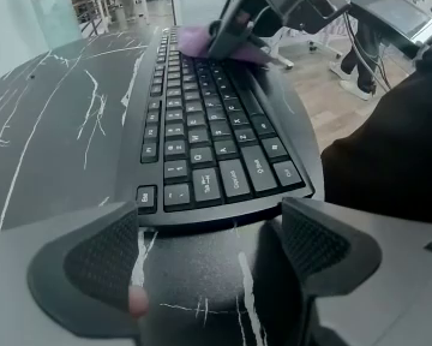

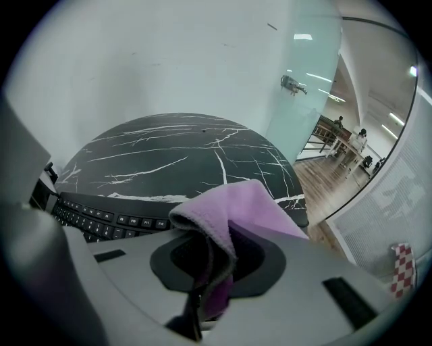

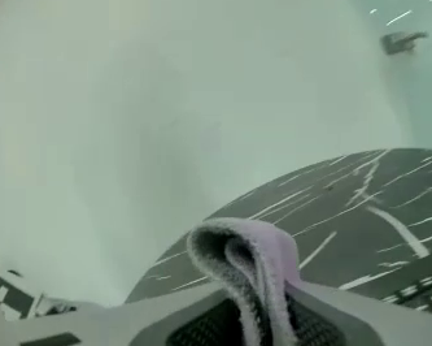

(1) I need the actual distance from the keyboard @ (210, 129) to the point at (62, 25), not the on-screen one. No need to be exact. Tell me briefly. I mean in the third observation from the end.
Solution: Somewhere around 1315 mm.
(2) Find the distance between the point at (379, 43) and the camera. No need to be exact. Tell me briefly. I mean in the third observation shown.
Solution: It's roughly 586 mm from the lens.
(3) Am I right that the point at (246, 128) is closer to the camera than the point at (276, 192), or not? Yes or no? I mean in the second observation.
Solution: no
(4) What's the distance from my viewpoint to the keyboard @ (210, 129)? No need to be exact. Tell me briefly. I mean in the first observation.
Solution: I'd say 148 mm.
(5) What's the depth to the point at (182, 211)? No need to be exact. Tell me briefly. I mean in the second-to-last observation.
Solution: 77 mm or so.
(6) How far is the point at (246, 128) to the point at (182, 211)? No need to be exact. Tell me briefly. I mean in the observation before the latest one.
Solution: They're about 467 mm apart.
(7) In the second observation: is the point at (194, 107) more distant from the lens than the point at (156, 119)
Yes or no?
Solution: yes
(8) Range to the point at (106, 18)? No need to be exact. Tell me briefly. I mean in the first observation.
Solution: 2650 mm.
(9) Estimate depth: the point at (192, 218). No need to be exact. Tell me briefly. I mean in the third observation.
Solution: Close to 756 mm.
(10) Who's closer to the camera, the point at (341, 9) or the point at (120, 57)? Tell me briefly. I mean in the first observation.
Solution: The point at (341, 9) is nearer.
